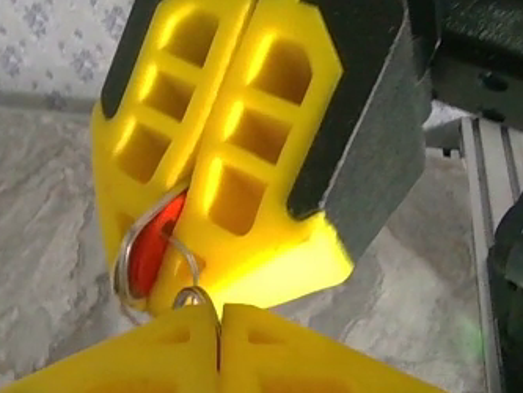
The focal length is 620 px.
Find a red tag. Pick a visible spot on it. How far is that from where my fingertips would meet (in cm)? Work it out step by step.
Where the fingertips would meet: pixel (215, 343), depth ≈ 9.3 cm
Red tag: pixel (153, 239), depth ≈ 10.9 cm
Ahead = object depth − fingertip depth = 10.9 − 9.3 = 1.6 cm
Right of the fingertips ≈ -1.1 cm
Down from the fingertips ≈ -1.2 cm
Distance = √(ahead² + right² + down²) = √(1.6² + (-1.1)² + (-1.2)²) = 2.3 cm
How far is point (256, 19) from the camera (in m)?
0.107
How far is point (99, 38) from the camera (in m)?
0.811
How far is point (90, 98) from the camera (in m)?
0.870
